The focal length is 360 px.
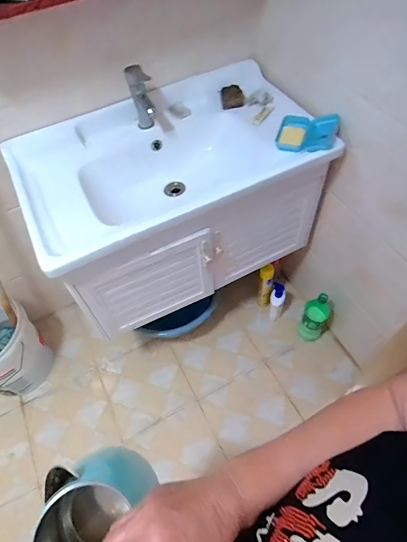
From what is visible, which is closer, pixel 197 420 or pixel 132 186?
pixel 132 186

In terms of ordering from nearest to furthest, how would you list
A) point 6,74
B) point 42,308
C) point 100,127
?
1. point 6,74
2. point 100,127
3. point 42,308

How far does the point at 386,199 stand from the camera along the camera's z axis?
0.922 metres

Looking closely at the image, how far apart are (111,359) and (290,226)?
91.4 centimetres

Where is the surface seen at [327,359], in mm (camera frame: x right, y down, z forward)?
(498, 354, 1447)

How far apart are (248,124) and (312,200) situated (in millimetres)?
301

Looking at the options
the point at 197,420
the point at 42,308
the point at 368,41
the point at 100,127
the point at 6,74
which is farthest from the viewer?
the point at 42,308

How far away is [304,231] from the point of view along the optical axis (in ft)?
3.992

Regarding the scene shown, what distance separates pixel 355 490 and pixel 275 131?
91.4cm

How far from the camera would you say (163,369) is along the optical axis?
4.857 ft

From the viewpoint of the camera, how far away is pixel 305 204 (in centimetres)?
111.8

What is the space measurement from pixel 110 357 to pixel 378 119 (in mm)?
1277

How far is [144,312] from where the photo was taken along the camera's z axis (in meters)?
1.087

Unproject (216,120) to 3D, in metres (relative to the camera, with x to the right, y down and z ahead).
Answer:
(0.039, -0.461, 1.096)

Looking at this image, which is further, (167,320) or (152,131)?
(167,320)

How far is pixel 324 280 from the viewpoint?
1367 millimetres

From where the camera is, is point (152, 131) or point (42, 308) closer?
point (152, 131)

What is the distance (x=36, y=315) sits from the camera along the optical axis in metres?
1.550

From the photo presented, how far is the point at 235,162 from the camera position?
1057 mm

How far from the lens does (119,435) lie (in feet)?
4.438

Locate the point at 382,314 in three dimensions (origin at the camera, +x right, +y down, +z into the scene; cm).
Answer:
(61.6, 14.8, 124.7)

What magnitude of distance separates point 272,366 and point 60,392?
0.862 metres

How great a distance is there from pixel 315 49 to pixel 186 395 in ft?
3.992
